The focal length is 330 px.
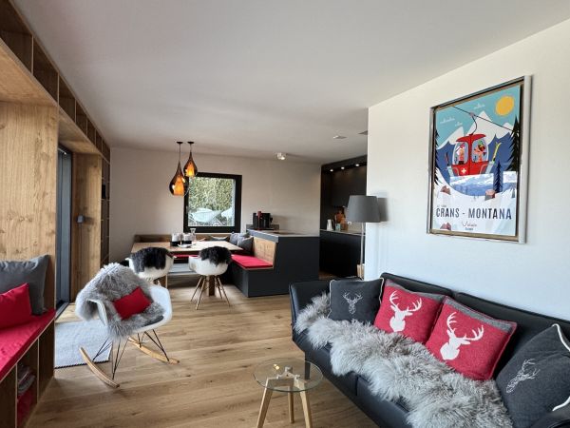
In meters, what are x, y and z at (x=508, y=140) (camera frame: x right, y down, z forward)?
(1.49, -0.49, 2.23)

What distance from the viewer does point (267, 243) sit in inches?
213

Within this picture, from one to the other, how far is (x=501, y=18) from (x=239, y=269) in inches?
177

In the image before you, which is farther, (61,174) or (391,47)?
(61,174)

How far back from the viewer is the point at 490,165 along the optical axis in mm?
2334

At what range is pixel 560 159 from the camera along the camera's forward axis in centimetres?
199

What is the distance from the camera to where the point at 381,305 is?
2.63 metres

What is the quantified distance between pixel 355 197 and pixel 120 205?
490 centimetres

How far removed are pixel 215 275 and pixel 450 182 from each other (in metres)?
3.33

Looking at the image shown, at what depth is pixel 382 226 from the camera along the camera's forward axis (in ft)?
11.1

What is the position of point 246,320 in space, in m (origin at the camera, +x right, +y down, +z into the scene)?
(-0.47, 1.30, 4.02)

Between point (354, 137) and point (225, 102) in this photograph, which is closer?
point (225, 102)

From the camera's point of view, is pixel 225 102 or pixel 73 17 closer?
pixel 73 17

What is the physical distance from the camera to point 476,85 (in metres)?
2.47

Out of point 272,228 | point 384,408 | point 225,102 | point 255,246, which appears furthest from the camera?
point 272,228

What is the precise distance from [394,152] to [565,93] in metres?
1.38

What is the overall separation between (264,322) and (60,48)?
3.27 m

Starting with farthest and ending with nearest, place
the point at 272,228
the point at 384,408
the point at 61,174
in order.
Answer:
the point at 272,228
the point at 61,174
the point at 384,408

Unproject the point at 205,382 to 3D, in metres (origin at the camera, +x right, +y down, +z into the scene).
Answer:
(-0.62, 1.32, 2.56)

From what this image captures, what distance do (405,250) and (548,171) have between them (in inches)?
51.0

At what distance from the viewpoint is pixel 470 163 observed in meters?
2.47

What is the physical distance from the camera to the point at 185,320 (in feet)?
12.9

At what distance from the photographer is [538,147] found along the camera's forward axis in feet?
6.86
